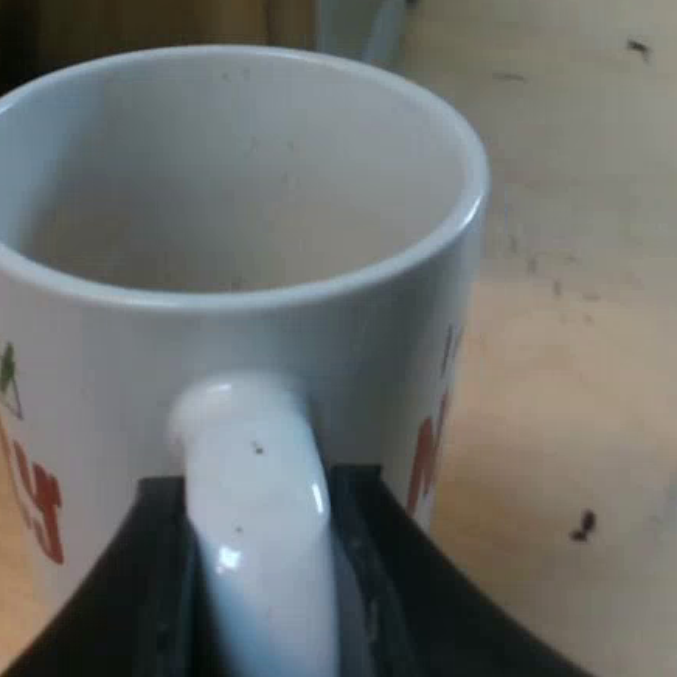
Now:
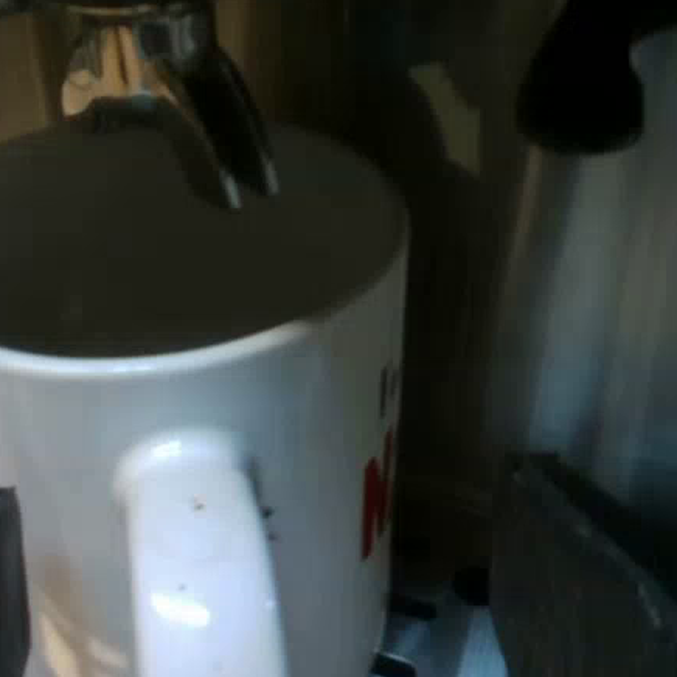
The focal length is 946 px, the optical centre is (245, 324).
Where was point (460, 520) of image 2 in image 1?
out of view
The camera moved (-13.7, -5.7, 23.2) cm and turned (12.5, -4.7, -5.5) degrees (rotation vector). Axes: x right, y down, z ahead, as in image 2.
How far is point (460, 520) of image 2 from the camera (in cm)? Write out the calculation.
In image 1: out of view, so can't triangulate
Depth by eye ~ 21.0 cm
